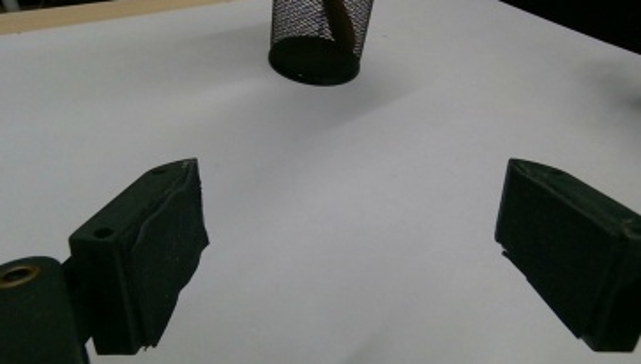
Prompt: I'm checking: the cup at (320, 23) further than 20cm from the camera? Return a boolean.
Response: True

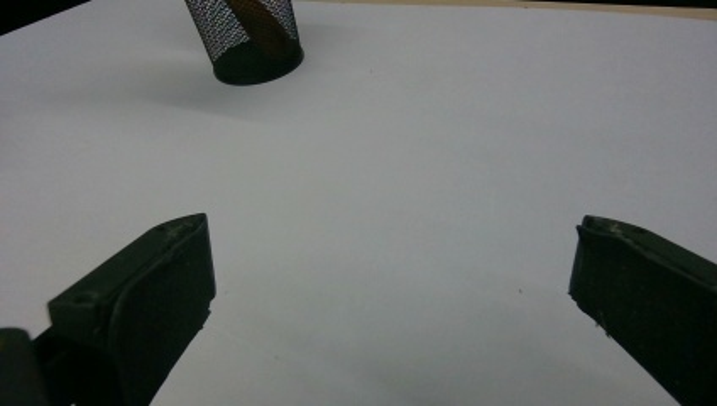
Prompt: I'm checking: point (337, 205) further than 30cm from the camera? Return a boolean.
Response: False

